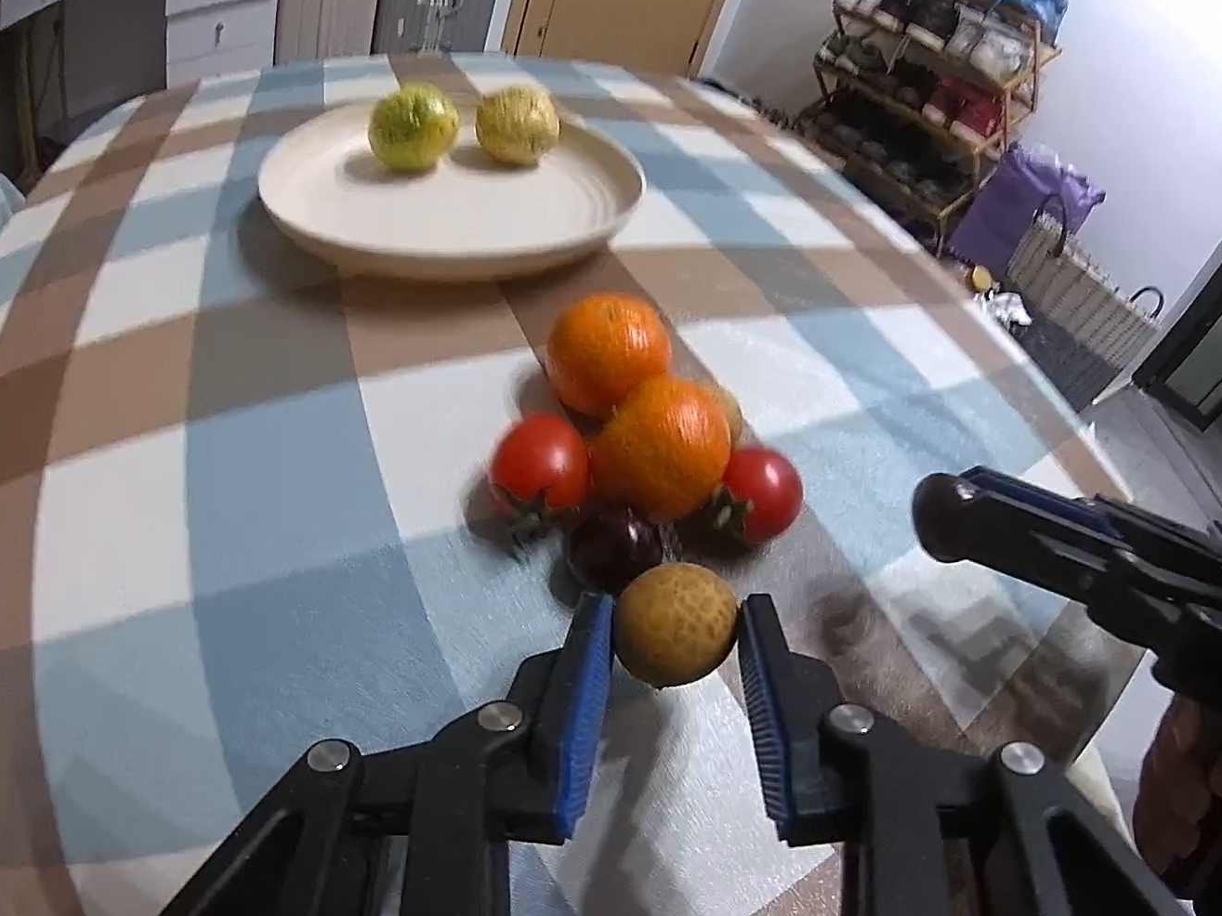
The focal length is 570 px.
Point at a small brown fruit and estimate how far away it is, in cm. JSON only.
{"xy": [677, 614], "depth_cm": 11.8}
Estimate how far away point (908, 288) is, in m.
0.372
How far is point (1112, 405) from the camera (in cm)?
168.0
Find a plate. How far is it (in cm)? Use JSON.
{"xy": [470, 219], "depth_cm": 25.1}
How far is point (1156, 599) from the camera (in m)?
0.104
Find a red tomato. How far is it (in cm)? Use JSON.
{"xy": [760, 496], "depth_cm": 16.6}
